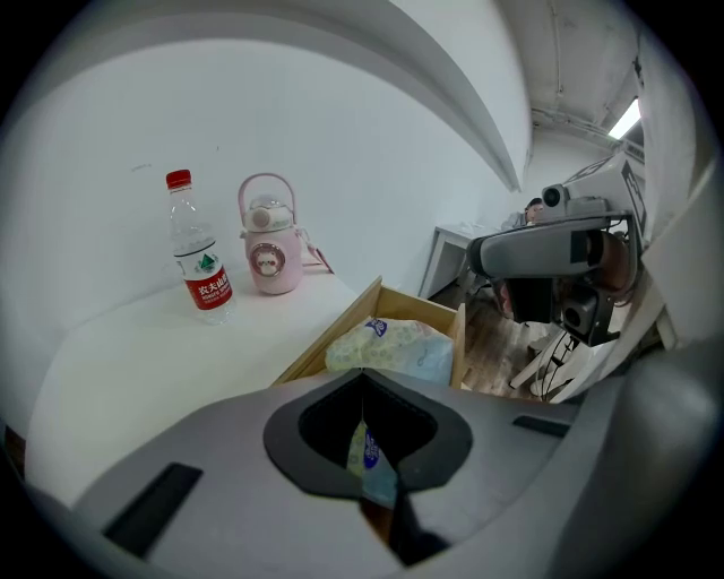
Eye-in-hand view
Operator: Does pixel <412, 322> appear closer to the camera than pixel <519, 271> in this picture? Yes or no?
Robot: no
Operator: I'm trying to figure out if pixel <444, 243> or pixel <264, 271> is closer to the camera. Which?
Robot: pixel <264, 271>
Operator: Estimate how far pixel <264, 271> lies from pixel <459, 285> in the physical scene. Roughly is fine.
Robot: 195cm
Operator: Depth check: is pixel <459, 285> in front of pixel <430, 318> from the camera's point of view? Yes or no?
Robot: no
Operator: I need to know: is pixel <468, 250> over 4cm from the camera? Yes or no?
Robot: yes
Operator: Estimate the true distance between pixel <444, 243> and pixel <430, 318>. Roughly is fine.
Robot: 94cm
